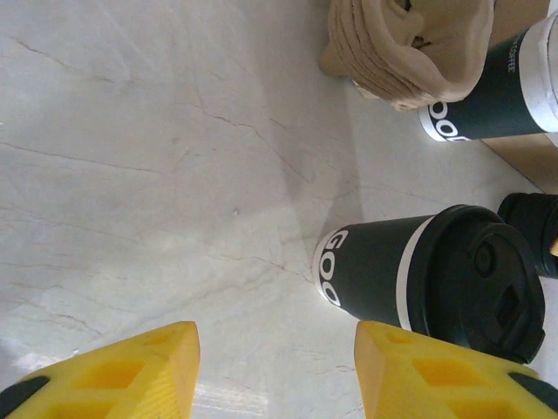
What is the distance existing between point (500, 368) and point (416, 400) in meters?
0.02

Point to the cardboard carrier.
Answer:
(410, 44)

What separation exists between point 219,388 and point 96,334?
87mm

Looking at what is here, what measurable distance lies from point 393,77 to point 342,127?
6.8 cm

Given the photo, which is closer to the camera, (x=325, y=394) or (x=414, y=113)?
(x=325, y=394)

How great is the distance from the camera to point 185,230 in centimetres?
21.7

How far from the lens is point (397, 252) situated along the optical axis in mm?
178

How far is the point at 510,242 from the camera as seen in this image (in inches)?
6.72

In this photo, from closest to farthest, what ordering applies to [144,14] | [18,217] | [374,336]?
[374,336], [18,217], [144,14]

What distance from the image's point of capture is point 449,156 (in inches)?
13.47

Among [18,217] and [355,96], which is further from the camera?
[355,96]

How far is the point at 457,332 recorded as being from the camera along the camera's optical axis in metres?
0.15

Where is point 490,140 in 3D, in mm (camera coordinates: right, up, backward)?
(229, 75, -359)

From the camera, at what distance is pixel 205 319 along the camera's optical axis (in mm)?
222

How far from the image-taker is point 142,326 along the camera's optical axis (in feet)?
0.67

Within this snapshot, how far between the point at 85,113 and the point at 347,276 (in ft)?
0.60

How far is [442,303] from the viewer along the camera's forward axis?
0.16 metres

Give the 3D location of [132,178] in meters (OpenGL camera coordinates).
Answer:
(-0.084, 0.019, -0.203)
